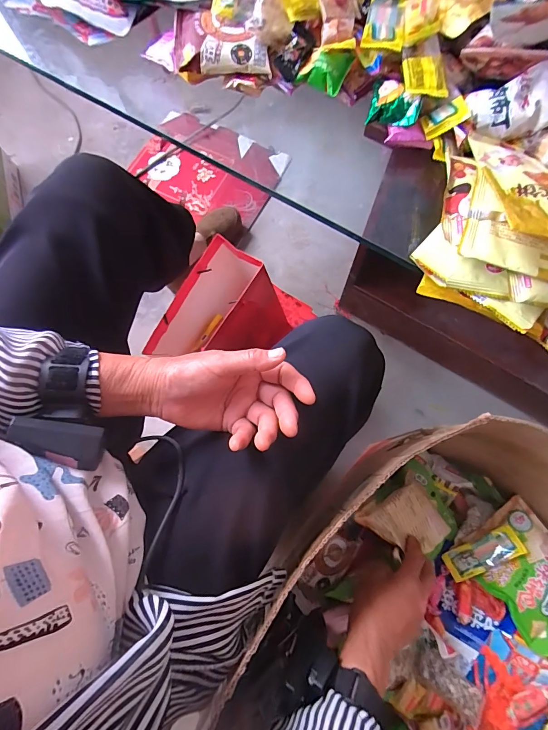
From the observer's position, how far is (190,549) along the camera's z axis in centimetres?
31.9

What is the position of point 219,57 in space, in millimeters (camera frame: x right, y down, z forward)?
(-55, -312, 366)

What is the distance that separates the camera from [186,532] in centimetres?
31.9

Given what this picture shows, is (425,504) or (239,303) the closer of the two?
(239,303)

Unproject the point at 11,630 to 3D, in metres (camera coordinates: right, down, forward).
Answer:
(-0.125, 0.126, 0.172)

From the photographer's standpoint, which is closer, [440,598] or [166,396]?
[166,396]

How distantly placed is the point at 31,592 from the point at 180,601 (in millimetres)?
140

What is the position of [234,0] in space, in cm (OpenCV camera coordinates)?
(-4.1, -37.3, 36.9)

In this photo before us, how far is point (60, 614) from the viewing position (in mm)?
190

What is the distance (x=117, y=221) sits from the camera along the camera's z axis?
1.227ft

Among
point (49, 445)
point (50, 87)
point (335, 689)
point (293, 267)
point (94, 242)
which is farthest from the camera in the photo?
point (50, 87)

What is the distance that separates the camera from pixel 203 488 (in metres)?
0.326

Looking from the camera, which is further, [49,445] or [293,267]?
[293,267]

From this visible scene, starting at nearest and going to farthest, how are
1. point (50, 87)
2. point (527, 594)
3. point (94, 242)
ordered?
point (94, 242), point (527, 594), point (50, 87)

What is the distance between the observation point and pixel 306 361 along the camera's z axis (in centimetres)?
35.7

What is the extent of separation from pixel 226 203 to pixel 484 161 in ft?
2.391

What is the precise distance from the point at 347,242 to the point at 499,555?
2.201 feet

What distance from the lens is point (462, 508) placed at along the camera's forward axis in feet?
1.832

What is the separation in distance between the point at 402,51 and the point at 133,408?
1.375 ft

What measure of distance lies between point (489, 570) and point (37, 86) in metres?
1.554

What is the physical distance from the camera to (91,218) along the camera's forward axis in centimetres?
36.4

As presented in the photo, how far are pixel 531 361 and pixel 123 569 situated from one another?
2.285 feet

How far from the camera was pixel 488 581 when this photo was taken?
1.551 feet
